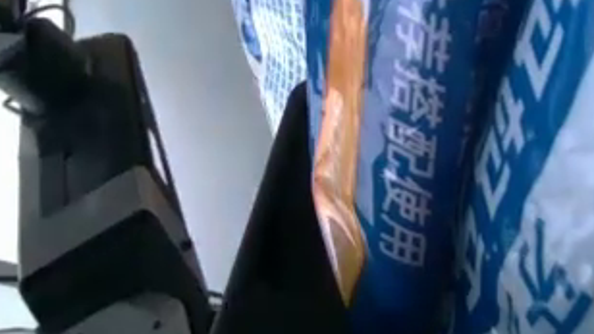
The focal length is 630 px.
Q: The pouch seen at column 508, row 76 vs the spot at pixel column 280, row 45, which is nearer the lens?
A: The pouch seen at column 508, row 76.
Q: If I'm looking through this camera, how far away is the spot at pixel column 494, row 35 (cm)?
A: 6 cm.
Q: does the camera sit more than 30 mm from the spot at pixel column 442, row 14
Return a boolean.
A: True
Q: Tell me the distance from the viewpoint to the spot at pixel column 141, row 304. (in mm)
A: 505 mm.
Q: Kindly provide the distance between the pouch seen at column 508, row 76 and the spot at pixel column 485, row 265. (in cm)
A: 2 cm.
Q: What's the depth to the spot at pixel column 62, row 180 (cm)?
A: 58 cm.
